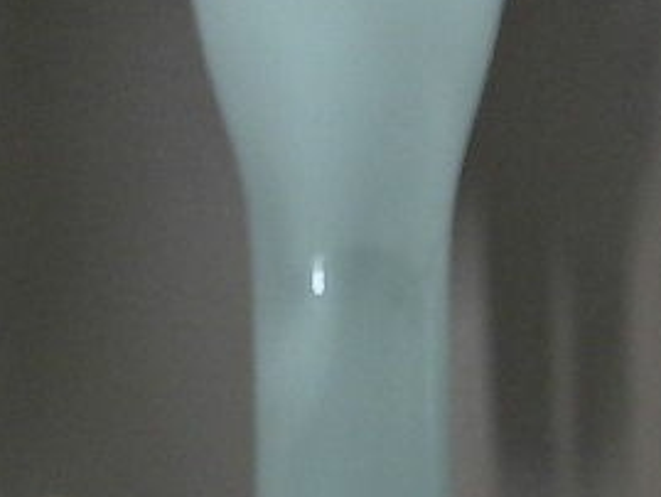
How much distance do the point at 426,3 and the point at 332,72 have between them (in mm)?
13

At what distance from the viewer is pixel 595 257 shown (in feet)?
0.731

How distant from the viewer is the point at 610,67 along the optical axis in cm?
20.7

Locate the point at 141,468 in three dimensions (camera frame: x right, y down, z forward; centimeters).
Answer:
(-4.0, 4.6, 24.3)

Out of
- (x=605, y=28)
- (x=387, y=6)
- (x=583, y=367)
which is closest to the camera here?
(x=387, y=6)

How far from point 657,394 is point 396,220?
0.397 feet

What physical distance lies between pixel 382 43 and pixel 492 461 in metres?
0.135

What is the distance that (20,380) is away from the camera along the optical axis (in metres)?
0.234

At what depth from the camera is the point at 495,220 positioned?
0.220 meters

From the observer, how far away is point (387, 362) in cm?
13.7

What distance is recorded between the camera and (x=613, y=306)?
227 mm

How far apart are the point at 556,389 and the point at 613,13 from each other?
77 mm

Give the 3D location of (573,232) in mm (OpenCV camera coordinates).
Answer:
(46, -3, 221)

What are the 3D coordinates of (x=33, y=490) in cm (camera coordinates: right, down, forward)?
(-6.4, 5.2, 24.5)

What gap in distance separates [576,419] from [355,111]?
128 millimetres

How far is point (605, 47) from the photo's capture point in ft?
0.675

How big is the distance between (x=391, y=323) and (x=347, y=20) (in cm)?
3.6

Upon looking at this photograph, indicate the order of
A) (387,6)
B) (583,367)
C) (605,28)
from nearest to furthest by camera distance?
1. (387,6)
2. (605,28)
3. (583,367)

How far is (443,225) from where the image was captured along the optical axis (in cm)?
13.8

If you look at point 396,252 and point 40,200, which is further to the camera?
point 40,200

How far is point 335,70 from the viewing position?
128 millimetres

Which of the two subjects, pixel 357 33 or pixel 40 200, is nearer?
pixel 357 33

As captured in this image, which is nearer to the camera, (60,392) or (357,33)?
(357,33)
